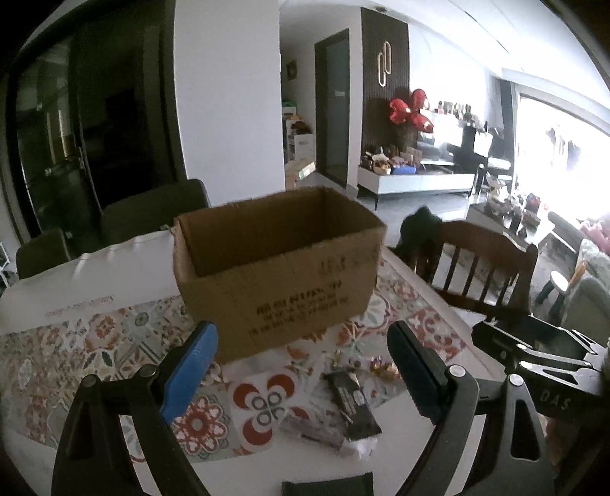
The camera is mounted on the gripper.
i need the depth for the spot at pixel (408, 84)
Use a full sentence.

The spot at pixel (408, 84) appears at a camera distance of 1.96 metres.

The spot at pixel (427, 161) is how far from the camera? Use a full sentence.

The scene depth at the spot at pixel (427, 161) is 2.57 metres.

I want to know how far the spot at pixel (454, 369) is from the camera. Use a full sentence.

The range from the camera to the spot at pixel (454, 369) is 0.07 metres.

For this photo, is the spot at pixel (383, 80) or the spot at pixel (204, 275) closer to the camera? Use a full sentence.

For the spot at pixel (383, 80) versus the spot at pixel (204, 275), closer to the camera is the spot at pixel (204, 275).

